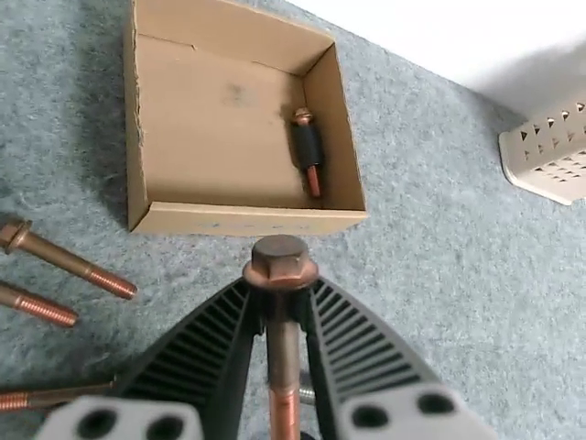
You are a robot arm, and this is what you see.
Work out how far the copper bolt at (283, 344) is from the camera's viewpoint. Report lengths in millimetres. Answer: 122 millimetres
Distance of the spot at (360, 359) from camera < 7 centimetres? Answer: Nope
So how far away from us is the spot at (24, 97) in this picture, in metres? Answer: 0.244 metres
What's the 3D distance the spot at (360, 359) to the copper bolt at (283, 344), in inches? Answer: 1.4 inches
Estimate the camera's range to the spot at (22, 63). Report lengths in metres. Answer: 0.250 metres
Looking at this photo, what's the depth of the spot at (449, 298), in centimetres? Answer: 38.5 centimetres
